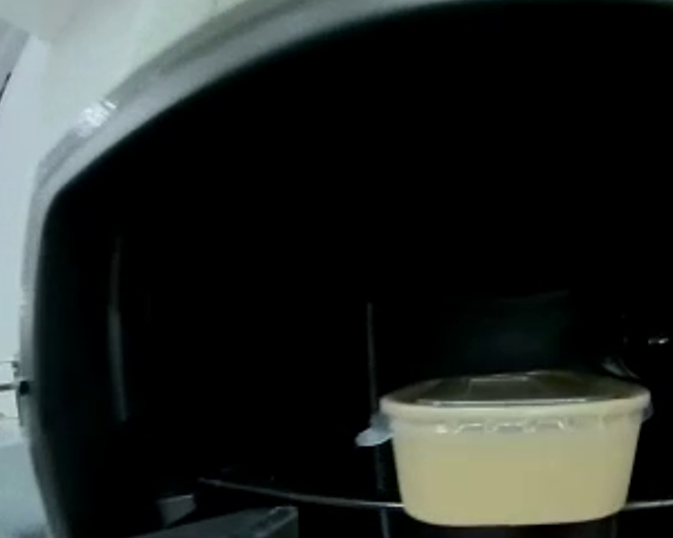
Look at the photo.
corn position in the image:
No corn in view.
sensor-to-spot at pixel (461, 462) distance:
9.5 centimeters.
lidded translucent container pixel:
(514, 453)
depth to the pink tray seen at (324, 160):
Not in the image.
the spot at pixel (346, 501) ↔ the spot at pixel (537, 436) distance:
10.3 centimeters.
